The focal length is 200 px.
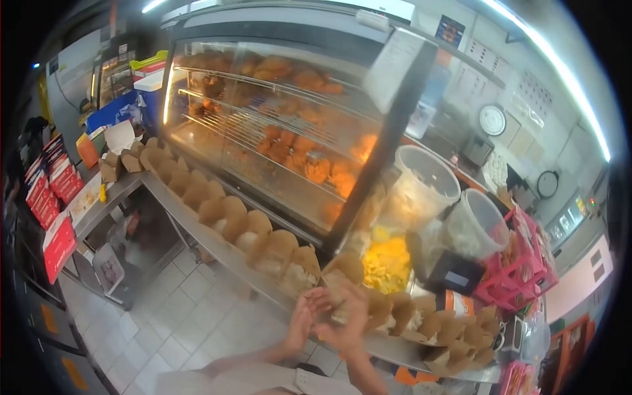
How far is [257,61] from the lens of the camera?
1.521 feet

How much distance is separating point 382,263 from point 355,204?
308 mm

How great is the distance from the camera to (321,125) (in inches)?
23.02

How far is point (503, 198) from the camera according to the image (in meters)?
1.249

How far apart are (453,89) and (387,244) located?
5.439 feet

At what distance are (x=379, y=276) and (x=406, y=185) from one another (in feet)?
1.150

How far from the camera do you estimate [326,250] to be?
518mm

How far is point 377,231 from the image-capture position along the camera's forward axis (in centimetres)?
69.9

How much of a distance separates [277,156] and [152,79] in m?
0.789

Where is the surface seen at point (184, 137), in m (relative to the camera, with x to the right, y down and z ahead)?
(-0.510, -0.267, 0.659)

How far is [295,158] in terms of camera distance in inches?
22.65

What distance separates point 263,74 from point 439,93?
1.659 metres

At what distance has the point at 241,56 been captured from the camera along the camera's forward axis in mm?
398

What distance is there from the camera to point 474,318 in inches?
16.97

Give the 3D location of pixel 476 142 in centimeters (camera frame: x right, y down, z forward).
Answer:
(152.7, -57.5, 136.7)

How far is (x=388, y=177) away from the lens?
25.32 inches

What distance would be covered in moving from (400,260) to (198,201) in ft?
2.239

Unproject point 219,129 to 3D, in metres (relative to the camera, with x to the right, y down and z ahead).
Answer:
(-0.358, -0.288, 0.688)
